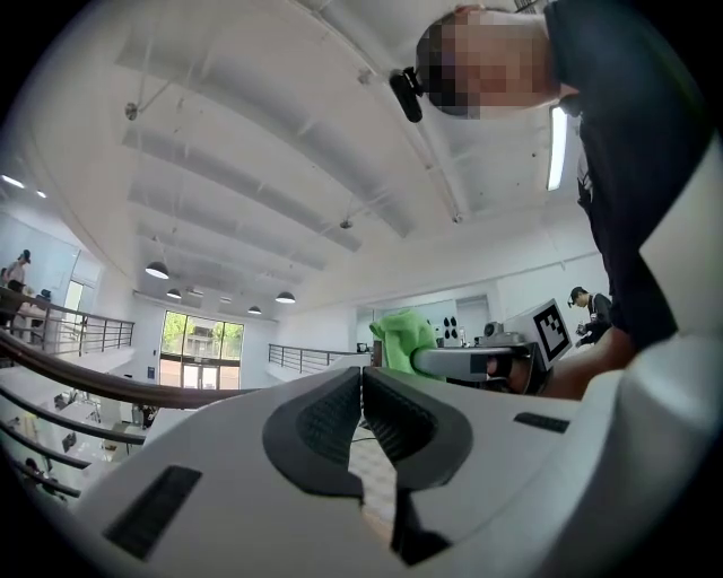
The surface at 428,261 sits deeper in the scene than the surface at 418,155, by 5.1 ft.
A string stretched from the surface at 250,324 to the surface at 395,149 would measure 22.1 ft.
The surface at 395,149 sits 6.3 ft from the camera.
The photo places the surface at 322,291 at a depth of 16.6 ft.
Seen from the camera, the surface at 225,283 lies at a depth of 16.2 ft.
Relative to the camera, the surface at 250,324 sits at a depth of 18.5 ft.
